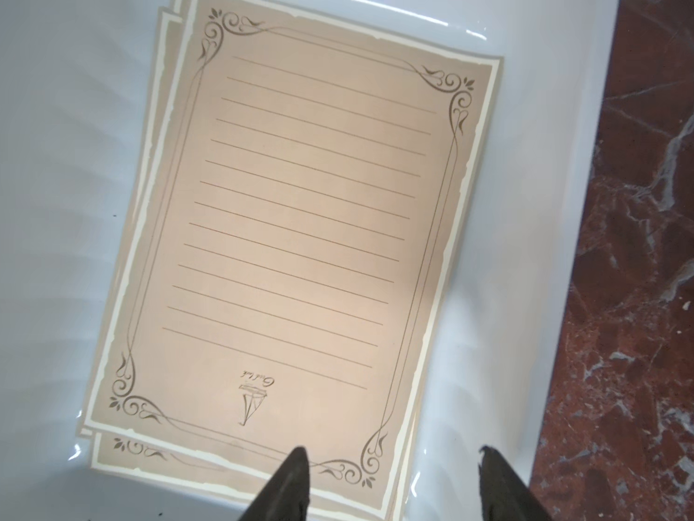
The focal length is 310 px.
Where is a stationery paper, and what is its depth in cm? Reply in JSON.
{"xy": [294, 233], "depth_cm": 18.5}
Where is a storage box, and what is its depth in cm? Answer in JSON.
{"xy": [28, 194], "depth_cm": 14.6}
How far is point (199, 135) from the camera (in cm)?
18.6
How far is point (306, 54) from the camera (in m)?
0.185
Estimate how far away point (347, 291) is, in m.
0.185
